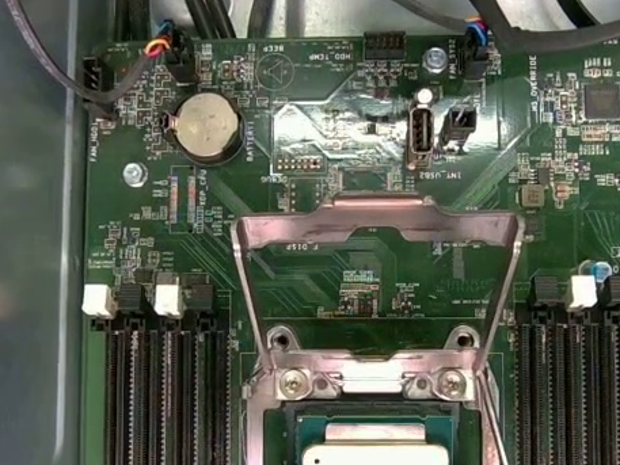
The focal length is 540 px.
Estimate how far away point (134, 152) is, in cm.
17.0
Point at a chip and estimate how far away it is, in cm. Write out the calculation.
Location: (603, 96)
Edge pixels: (603, 83), (603, 119)
Apparent size = 119 - 83 = 36 px
Real size ≈ 1.2 cm
Distance = focal length × real size / apparent size = 540 × 1.2 / 36 = 18.0 cm
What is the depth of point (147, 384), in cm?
16.3
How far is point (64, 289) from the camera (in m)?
0.16
